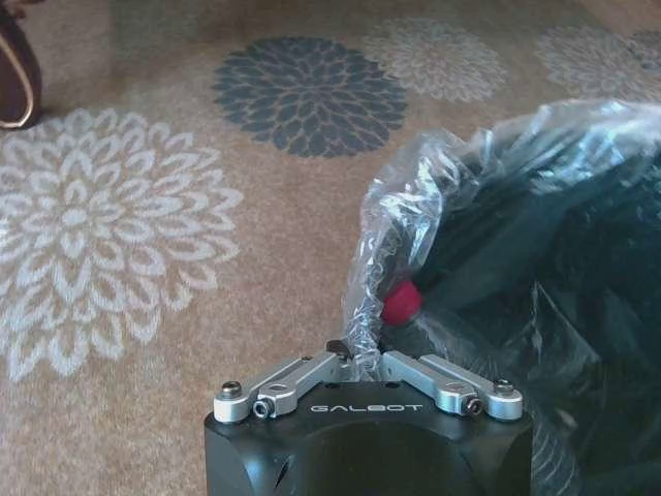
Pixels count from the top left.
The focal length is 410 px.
Q: Do you think the spot at pixel x=25, y=262 or the spot at pixel x=64, y=419 is closer to the camera?
A: the spot at pixel x=64, y=419
Q: What depth would a depth sensor at the camera report for the spot at pixel x=250, y=134 in millimetres?
A: about 712 millimetres
Q: Straight-line distance, the spot at pixel x=64, y=419 to the spot at pixel x=25, y=262 in millimetres?
A: about 216 millimetres
Q: The spot at pixel x=127, y=214 closer than 1100 millimetres to the lens? Reply YES or NO.
A: YES
Q: Quick check: how far is the spot at pixel x=145, y=479 from the spot at pixel x=573, y=61 in millimetres?
A: about 1263 millimetres
Q: The spot at pixel x=573, y=61 is how far from the camera in millimetres?
A: about 1045 millimetres
Q: Checking: how far is the spot at pixel x=250, y=134 from the spot at pixel x=37, y=86 in millimetres?
A: about 321 millimetres
Q: Now determine: the spot at pixel x=37, y=86 or the spot at pixel x=145, y=479, which is farther from the camera?
A: the spot at pixel x=37, y=86
